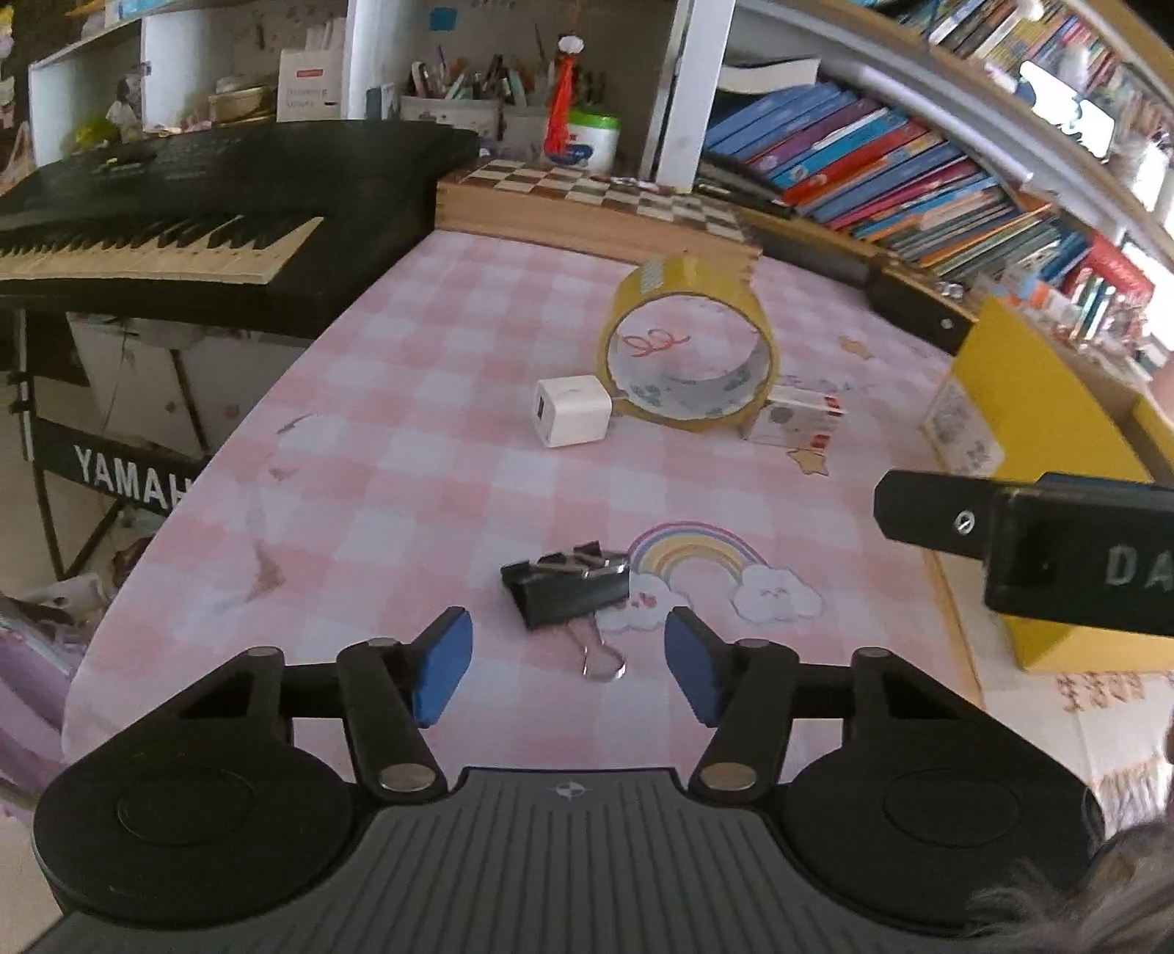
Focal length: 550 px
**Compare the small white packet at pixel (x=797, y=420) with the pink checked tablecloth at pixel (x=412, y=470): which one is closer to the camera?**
the pink checked tablecloth

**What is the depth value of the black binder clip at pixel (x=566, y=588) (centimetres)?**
roughly 18.7 centimetres

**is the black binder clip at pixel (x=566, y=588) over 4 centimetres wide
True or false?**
false

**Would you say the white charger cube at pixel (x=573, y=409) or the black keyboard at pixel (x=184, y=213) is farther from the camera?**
the black keyboard

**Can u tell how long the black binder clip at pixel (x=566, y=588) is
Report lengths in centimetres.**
roughly 4.3 centimetres

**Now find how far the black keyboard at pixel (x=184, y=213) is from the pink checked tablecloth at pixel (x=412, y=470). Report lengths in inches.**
roughly 17.4 inches

